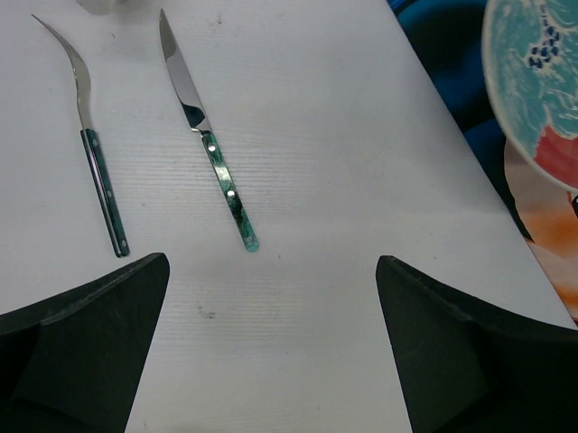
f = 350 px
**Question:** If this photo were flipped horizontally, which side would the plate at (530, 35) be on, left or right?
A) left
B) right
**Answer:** A

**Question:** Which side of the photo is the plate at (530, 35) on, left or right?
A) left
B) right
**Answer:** B

